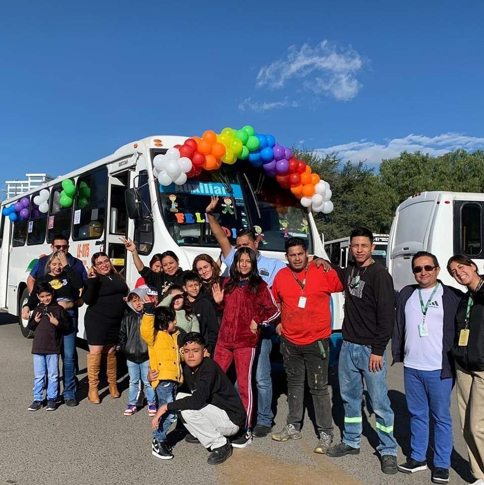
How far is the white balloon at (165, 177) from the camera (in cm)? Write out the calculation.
Opposite edges: (159, 172), (169, 185)
Actual span ~ 20.1 cm
Span in pixels = sqrt((169 - 159)**2 + (185 - 172)**2) = 16 px
Focal length ~ 510 px
Depth = focal length * actual span / span in pixels = 510 * 20.1 / 16 = 640.7 cm
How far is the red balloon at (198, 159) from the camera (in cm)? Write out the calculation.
Opposite edges: (201, 153), (196, 166)
Actual span ~ 17.7 cm
Span in pixels = sqrt((201 - 196)**2 + (166 - 153)**2) = 14 px
Depth = focal length * actual span / span in pixels = 510 * 17.7 / 14 = 644.8 cm
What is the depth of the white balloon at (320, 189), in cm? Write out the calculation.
Opposite edges: (322, 179), (322, 196)
Actual span ~ 22.7 cm
Span in pixels = 196 - 179 = 17 px
Depth = focal length * actual span / span in pixels = 510 * 22.7 / 17 = 681.0 cm
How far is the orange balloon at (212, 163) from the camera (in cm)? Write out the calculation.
Opposite edges: (210, 154), (210, 171)
Actual span ~ 21.4 cm
Span in pixels = 171 - 154 = 17 px
Depth = focal length * actual span / span in pixels = 510 * 21.4 / 17 = 642.0 cm
